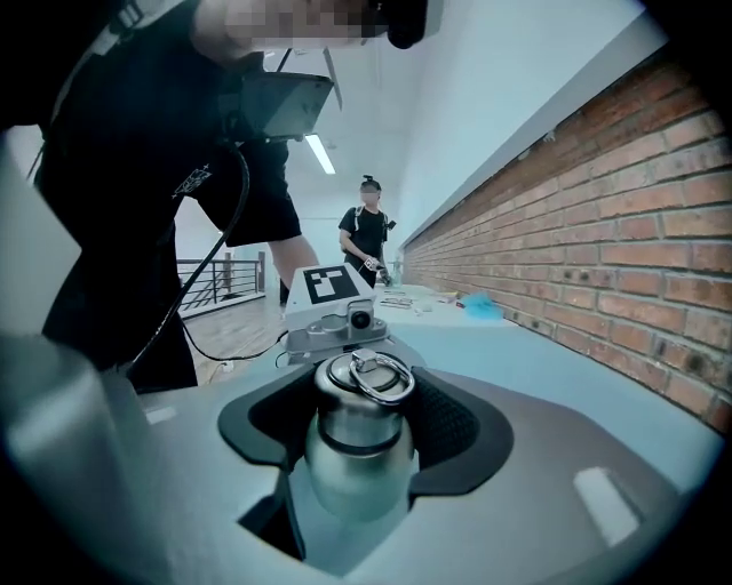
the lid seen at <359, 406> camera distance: 7.1 cm
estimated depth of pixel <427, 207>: 144.7 cm
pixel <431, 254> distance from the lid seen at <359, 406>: 187.4 cm
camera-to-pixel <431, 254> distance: 175.5 cm
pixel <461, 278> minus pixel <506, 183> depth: 51.3 cm
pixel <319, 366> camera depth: 8.9 cm
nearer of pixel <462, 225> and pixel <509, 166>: Pixel <509, 166>
